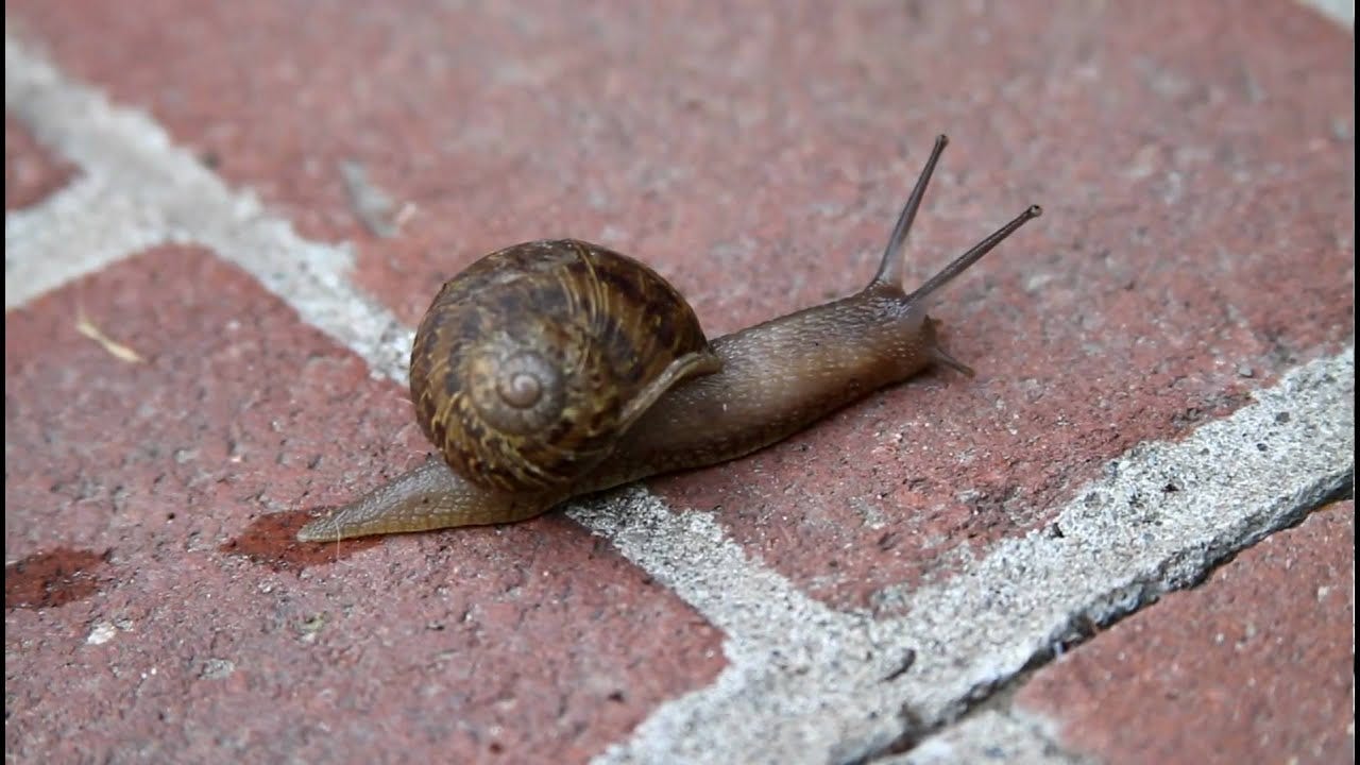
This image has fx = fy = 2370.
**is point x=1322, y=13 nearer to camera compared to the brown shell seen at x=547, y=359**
No

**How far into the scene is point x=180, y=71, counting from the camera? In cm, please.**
30.7 cm

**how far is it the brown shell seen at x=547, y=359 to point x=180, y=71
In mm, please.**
102 mm

